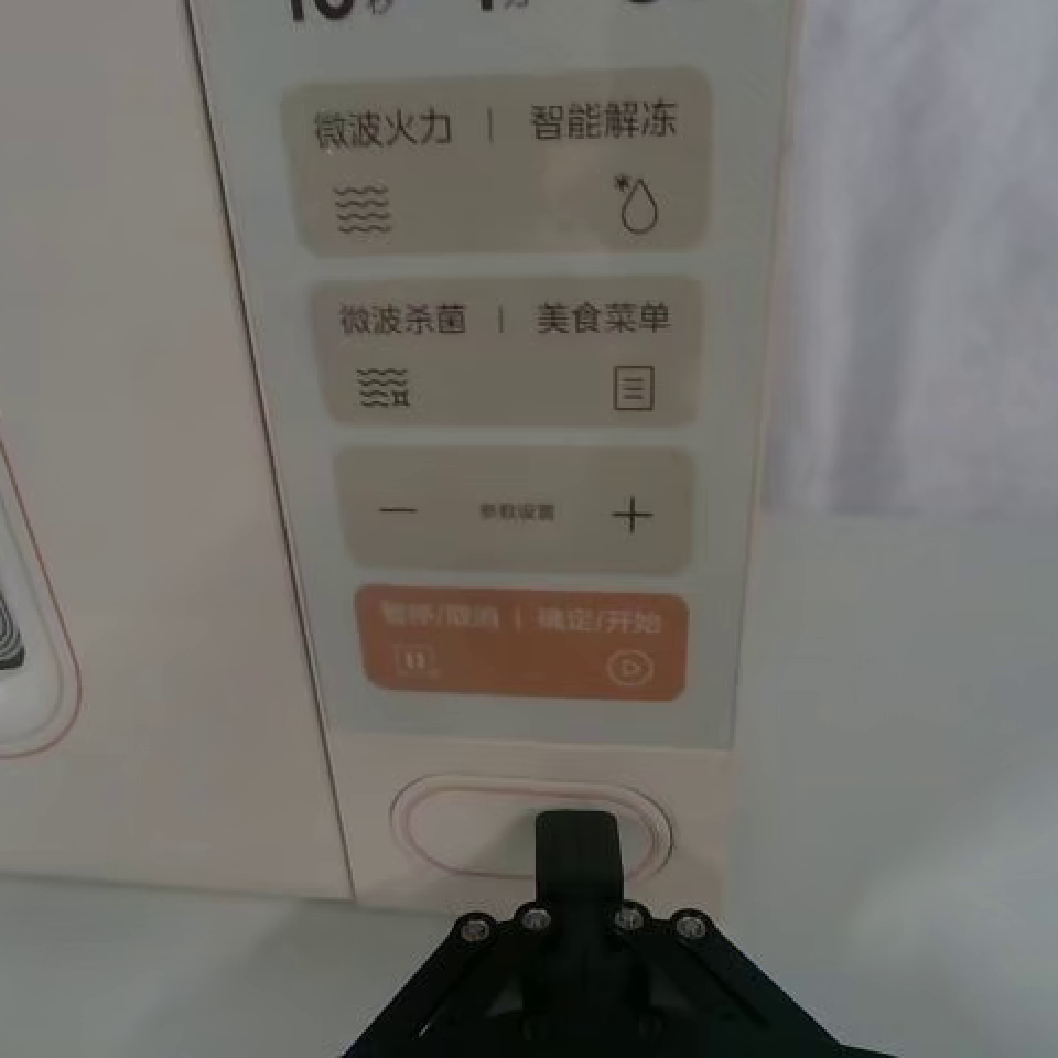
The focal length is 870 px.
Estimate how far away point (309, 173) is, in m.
0.121
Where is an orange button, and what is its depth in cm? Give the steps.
Position in the image: (516, 640)
Edge pixels: (360, 636), (686, 649)
Span in pixels = sqrt((686 - 360)^2 + (649 - 636)^2) = 326 px
Real span: about 5.8 cm
Depth = focal length * real span / span in pixels = 870 * 5.8 / 326 = 15.5 cm
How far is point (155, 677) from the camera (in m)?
0.169
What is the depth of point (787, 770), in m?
0.248
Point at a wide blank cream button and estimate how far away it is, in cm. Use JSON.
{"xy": [492, 823], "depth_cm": 17.6}
